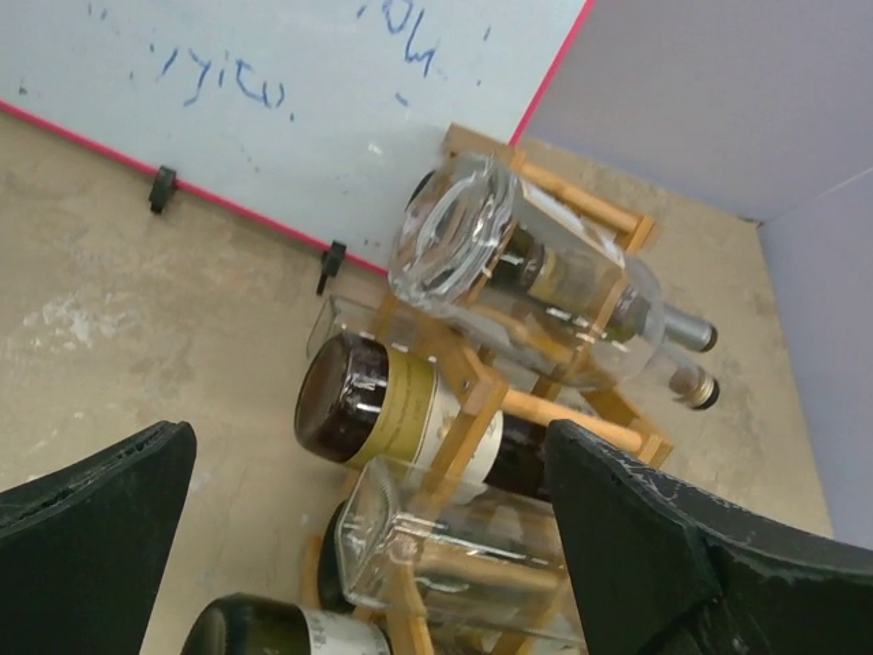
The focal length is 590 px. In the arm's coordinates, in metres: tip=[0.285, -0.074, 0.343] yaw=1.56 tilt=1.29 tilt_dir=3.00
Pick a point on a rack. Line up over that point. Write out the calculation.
Rack: pixel (487, 396)
Going straight down, the gripper lands at: (186, 539)
Offset right in the image ~ 0.102 m
Offset up in the image ~ 0.053 m
Image right, in the arm's axes = (cos(yaw), sin(yaw)) = (cos(1.56), sin(1.56)) = (0.011, 1.000)
Image up, in the arm's axes = (-sin(yaw), cos(yaw)) = (-1.000, 0.011)
Move = offset right * image right + offset up * image up = 0.102 * (0.011, 1.000) + 0.053 * (-1.000, 0.011) = (-0.052, 0.103) m
Target = tip + move = (0.285, -0.074) + (-0.052, 0.103) = (0.233, 0.029) m
Length of the move = sqrt((-0.052)**2 + 0.103**2) = 0.115 m
Lined up before moving (within 0.02 m)? 0.115 >= 0.02, so no
